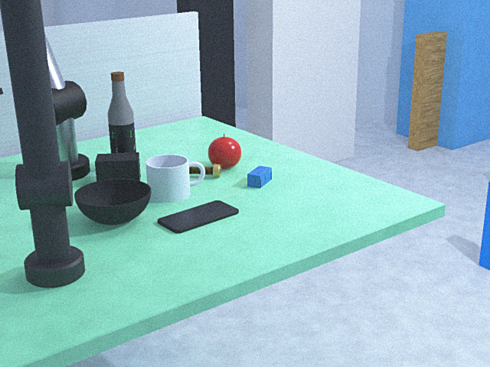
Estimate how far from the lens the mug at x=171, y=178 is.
The depth is 1.44m.
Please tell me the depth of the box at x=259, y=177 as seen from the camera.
It's roughly 1.52m from the lens.
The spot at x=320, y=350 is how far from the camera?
Close to 2.11m.
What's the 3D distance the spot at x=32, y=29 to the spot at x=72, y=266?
Just about 0.38m.
